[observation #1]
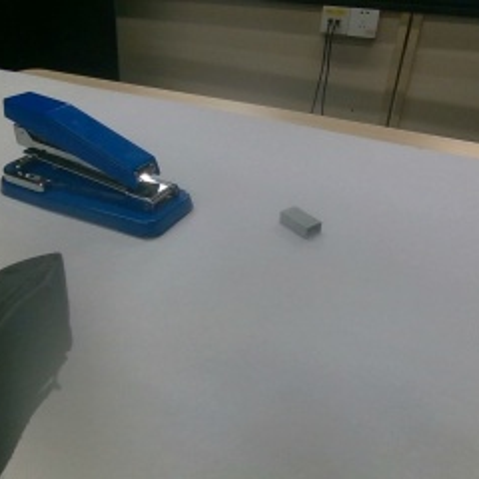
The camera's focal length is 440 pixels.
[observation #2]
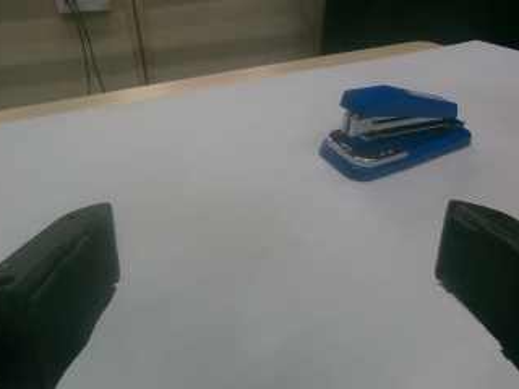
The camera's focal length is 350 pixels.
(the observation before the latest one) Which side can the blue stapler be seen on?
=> left
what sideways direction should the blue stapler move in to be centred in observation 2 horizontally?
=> left
